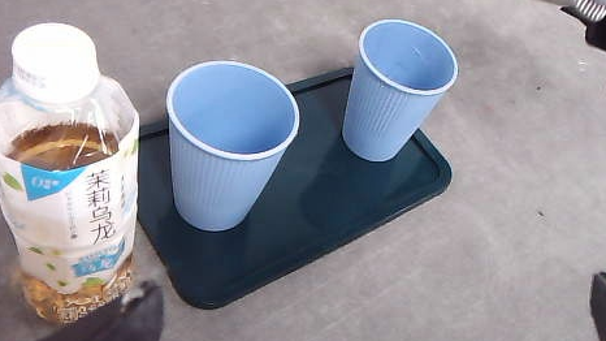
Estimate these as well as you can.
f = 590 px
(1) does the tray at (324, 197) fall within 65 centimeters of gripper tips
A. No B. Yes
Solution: B. Yes
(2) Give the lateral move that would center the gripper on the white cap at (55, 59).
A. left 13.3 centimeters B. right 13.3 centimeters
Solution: A. left 13.3 centimeters
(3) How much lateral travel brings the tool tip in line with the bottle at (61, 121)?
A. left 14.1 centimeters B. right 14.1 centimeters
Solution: A. left 14.1 centimeters
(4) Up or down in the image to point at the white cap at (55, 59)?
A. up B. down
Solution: A. up
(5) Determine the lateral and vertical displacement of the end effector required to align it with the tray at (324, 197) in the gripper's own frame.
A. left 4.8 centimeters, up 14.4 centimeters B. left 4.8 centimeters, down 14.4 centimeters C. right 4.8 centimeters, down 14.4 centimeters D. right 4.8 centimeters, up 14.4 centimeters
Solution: B. left 4.8 centimeters, down 14.4 centimeters
